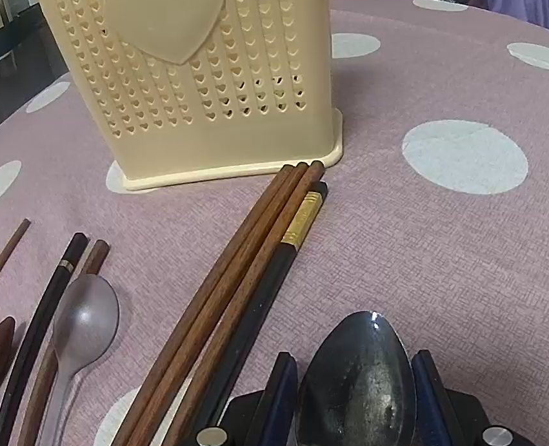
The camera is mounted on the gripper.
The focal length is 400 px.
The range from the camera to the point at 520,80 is 248 mm.
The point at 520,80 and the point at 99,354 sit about 322 mm from each other.
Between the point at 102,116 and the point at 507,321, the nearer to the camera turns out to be the point at 507,321.
